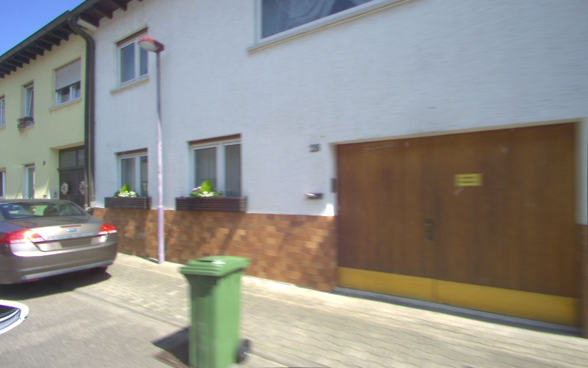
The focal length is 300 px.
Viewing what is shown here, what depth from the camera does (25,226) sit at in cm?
447

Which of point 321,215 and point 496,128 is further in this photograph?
point 321,215

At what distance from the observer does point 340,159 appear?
4771 mm

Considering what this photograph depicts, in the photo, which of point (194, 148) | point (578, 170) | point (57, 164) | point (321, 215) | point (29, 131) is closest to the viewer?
point (578, 170)

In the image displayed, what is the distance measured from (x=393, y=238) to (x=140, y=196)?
241 inches

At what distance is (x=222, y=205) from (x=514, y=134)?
449 centimetres

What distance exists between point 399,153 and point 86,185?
842cm

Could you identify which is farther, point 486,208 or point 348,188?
point 348,188

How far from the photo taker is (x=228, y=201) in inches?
215

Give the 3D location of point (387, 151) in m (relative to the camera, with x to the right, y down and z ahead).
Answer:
(1.36, -0.54, 4.41)

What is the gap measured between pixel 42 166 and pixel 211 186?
844 centimetres

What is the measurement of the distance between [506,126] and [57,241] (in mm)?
6349

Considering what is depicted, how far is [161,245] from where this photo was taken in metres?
6.42

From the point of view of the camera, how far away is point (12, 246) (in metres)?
4.20

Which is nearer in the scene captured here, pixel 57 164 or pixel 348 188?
pixel 348 188

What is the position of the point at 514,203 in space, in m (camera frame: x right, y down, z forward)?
(2.64, 0.16, 3.60)

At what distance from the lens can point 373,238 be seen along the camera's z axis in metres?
4.48

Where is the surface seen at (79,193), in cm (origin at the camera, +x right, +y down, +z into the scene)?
(-679, 13, 950)

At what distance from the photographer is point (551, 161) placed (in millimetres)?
3442

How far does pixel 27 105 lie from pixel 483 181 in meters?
15.0

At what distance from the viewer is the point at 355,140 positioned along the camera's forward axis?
14.4 feet

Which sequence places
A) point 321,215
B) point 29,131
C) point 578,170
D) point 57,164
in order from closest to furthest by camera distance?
1. point 578,170
2. point 321,215
3. point 57,164
4. point 29,131

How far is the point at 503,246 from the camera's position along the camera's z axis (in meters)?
3.64
